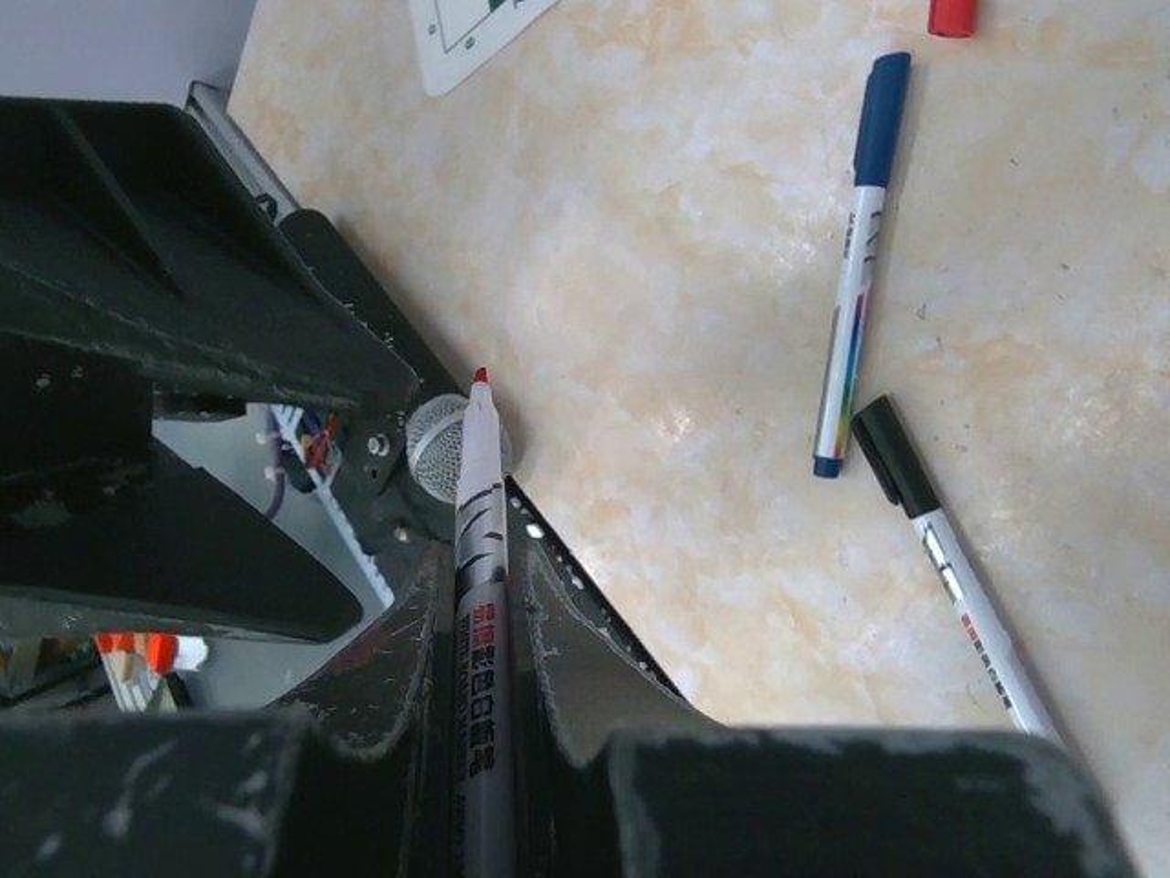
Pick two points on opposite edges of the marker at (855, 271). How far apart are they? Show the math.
Actual span ≈ 14.2 cm
Edge pixels: (821, 477), (892, 53)
Apparent span = √((892 − 821)² + (477 − 53)²) = 430 px
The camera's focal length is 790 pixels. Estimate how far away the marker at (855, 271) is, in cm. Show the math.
Depth = focal length × actual span / apparent span = 790 × 14.2 / 430 = 26.1 cm
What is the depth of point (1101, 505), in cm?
22.9
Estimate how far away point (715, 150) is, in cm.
31.3
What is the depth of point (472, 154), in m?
0.415
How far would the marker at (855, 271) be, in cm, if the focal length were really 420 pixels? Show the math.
Depth = focal length × actual span / apparent span = 420 × 14.2 / 430 = 13.9 cm
